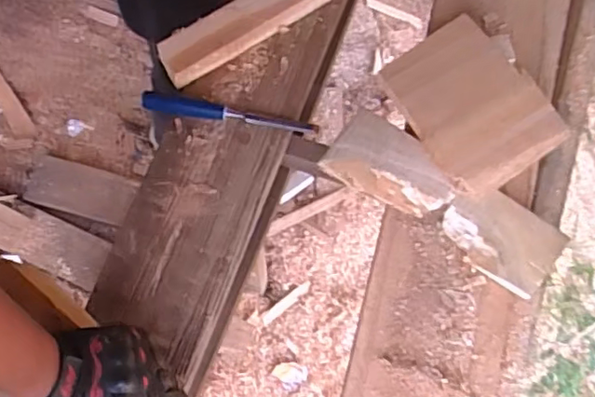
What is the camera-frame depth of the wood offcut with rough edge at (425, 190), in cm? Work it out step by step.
Opposite edges: (337, 136), (550, 273)
True size across the line of sight ≈ 30.6 cm
Size in the image = √((550 - 337)² + (273 - 136)²) = 253 px
Focal length ≈ 570 px
Distance from the camera = focal length × true size / size in the image = 570 × 30.6 / 253 = 68.9 cm
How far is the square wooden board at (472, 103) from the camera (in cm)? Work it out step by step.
Opposite edges: (424, 39), (522, 173)
True size across the line of sight ≈ 20.0 cm
Size in the image = √((522 - 424)² + (173 - 39)²) = 166 px
Distance from the camera = focal length × true size / size in the image = 570 × 20.0 / 166 = 68.7 cm
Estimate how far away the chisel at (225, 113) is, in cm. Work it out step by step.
Opposite edges: (141, 101), (317, 126)
True size across the line of sight ≈ 22.6 cm
Size in the image = √((317 - 141)² + (126 - 101)²) = 178 px
Distance from the camera = focal length × true size / size in the image = 570 × 22.6 / 178 = 72.4 cm
